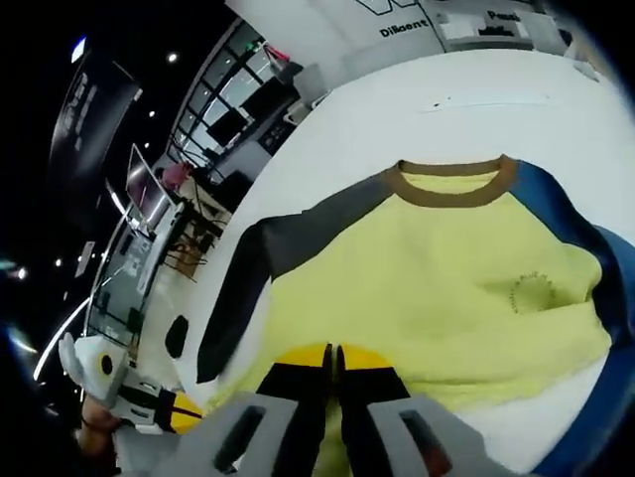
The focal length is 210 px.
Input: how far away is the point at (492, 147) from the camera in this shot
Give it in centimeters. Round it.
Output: 16
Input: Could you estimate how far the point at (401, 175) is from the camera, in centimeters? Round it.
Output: 21
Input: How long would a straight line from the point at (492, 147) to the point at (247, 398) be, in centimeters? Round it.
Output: 28
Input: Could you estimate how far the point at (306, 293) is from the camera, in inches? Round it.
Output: 8
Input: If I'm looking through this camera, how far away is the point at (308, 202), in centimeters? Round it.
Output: 30
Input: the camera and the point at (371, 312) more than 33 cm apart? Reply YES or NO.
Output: NO
